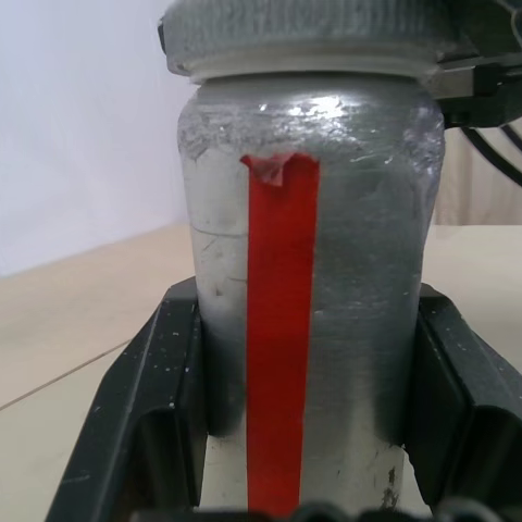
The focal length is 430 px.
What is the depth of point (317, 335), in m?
0.064
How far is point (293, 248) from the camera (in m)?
0.061
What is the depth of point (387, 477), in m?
0.080
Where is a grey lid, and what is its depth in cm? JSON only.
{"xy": [213, 37], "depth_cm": 5.9}
